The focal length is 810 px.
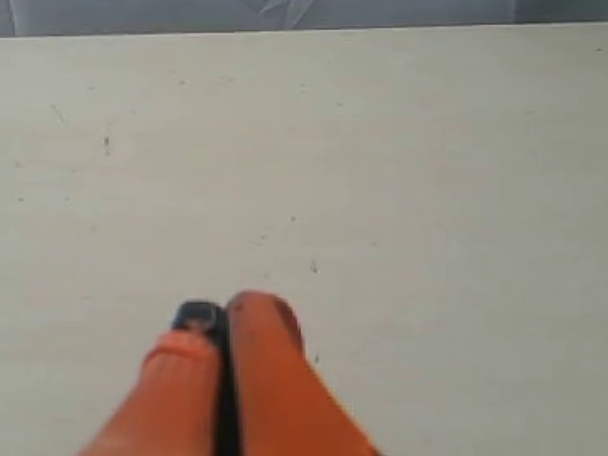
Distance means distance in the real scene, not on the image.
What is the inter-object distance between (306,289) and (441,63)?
0.933ft

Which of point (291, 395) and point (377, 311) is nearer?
point (291, 395)

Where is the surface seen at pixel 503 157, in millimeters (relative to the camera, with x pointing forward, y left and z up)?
(521, -124, 45)

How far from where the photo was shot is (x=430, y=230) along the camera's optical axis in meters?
0.458

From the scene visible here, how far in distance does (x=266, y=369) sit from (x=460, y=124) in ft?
1.563

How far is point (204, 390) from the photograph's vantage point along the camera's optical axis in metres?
0.091

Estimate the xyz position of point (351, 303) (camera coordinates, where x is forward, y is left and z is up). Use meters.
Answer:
(0.409, -0.023, -0.036)

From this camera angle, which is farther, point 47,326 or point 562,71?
point 562,71

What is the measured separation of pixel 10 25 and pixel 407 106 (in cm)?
40.2

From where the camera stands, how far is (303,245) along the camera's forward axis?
1.459 ft

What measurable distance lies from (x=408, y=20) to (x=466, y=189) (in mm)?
308

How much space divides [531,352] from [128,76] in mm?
362

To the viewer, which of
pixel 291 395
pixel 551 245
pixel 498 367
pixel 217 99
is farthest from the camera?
pixel 217 99

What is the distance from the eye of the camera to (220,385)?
0.096 m

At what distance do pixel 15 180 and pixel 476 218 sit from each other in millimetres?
275

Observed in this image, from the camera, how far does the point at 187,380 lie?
0.303 feet

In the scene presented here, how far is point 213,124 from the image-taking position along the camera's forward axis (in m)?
0.549

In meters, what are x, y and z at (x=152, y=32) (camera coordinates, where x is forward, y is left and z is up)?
(0.748, 0.142, 0.185)

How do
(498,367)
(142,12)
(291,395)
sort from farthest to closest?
(142,12) → (498,367) → (291,395)

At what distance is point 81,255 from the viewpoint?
1.422 feet

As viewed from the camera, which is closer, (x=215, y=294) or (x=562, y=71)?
(x=215, y=294)

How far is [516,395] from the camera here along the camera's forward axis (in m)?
0.368

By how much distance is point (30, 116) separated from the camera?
0.553 metres
